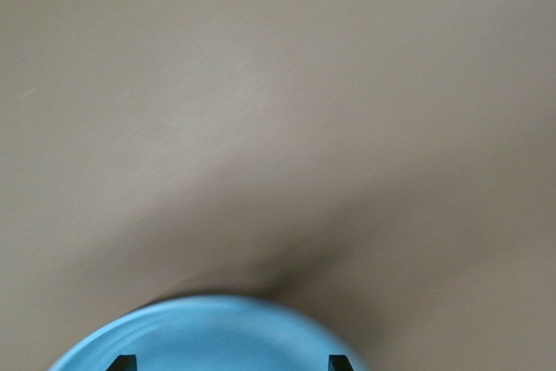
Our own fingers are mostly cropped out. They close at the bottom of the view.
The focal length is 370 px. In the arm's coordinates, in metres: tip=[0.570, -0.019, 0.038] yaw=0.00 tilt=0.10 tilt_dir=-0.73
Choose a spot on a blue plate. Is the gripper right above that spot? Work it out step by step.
Blue plate: pixel (246, 355)
Going straight down, the gripper lands at: (232, 330)
Gap right in the image ≈ 0.007 m
Gap up in the image ≈ -0.016 m
Image right, in the arm's axes = (cos(yaw), sin(yaw)) = (cos(0.00), sin(0.00)) = (1.000, 0.000)
Image up, in the arm's axes = (-sin(yaw), cos(yaw)) = (0.000, 1.000)
Move = gap right * image right + gap up * image up = 0.007 * (1.000, 0.000) + (-0.016) * (0.000, 1.000) = (0.007, -0.016) m
Goal = tip + move = (0.570, -0.019) + (0.007, -0.016) = (0.577, -0.035) m
Length of the move = sqrt(0.007^2 + (-0.016)^2) = 0.017 m
Lined up (within 0.02 m)? 0.017 < 0.02, so yes
